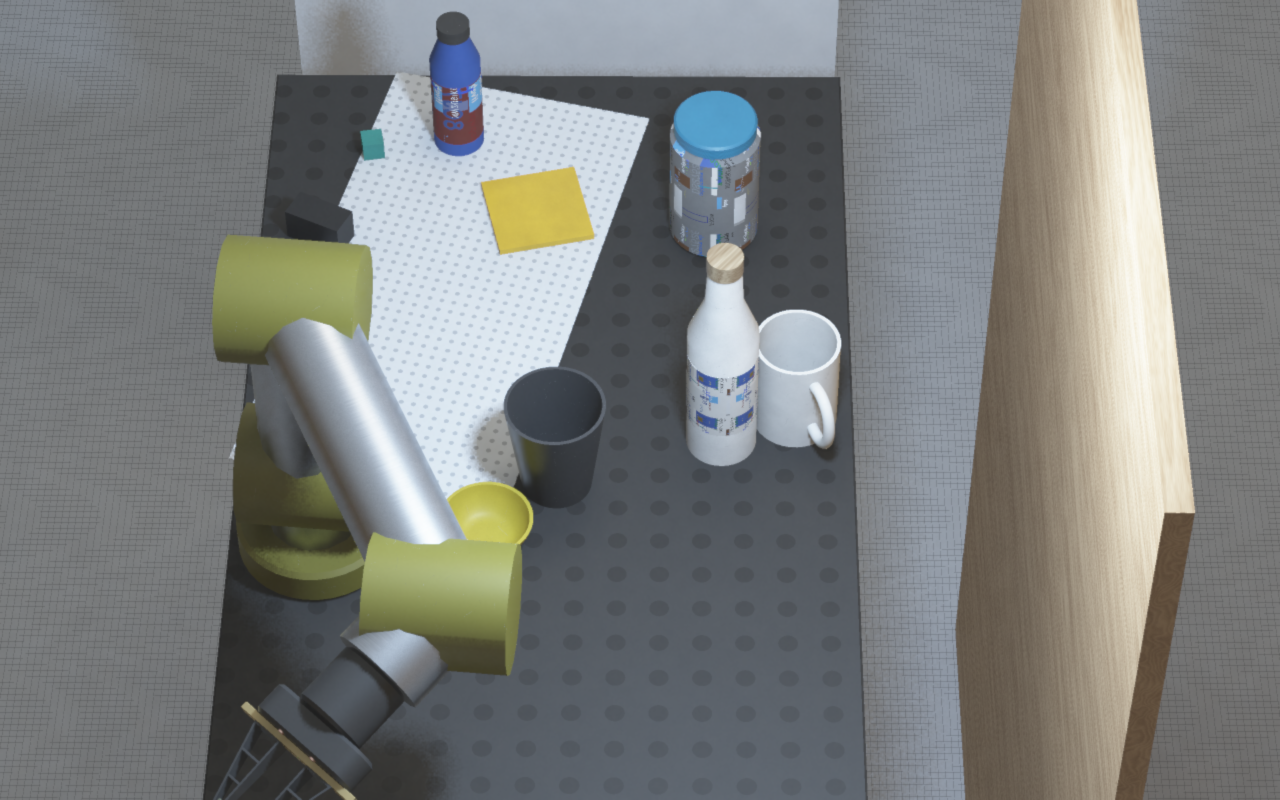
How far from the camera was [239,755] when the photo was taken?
2713mm

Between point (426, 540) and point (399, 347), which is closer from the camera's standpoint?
point (426, 540)

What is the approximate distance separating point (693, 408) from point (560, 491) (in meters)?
0.13

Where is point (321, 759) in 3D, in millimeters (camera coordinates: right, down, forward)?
(-233, 263, 2686)

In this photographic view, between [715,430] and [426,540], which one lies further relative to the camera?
[715,430]

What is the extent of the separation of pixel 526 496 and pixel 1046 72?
1.886ft

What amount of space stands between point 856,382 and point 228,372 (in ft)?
2.44

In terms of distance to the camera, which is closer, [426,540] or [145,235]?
[426,540]

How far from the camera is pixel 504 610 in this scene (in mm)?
2688

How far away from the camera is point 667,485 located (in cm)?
310.6

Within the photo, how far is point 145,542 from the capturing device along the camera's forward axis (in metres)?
4.18

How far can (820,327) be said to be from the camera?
122.43 inches

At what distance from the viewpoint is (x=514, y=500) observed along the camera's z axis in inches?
120.85

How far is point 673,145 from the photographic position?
3197 millimetres

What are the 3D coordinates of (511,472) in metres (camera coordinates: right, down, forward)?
(-0.109, 0.062, 3.115)

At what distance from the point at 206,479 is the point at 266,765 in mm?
1551

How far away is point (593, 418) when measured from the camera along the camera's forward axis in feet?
10.07
